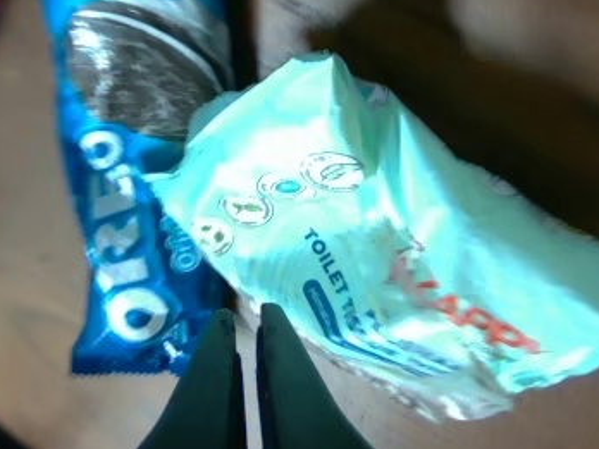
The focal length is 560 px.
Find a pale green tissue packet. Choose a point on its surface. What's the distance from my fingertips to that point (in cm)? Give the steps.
Where the fingertips would meet: pixel (231, 352), depth ≈ 9.5 cm
Pale green tissue packet: pixel (410, 289), depth ≈ 12.7 cm
Ahead = object depth - fingertip depth = 12.7 - 9.5 = 3.2 cm
Right of the fingertips ≈ 4.1 cm
Down from the fingertips ≈ -0.2 cm
Straight-line distance = √(ahead² + right² + down²) = √(3.2² + 4.1² + (-0.2)²) = 5.2 cm
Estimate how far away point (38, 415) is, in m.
0.386
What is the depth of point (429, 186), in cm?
11.6
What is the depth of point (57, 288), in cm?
28.6
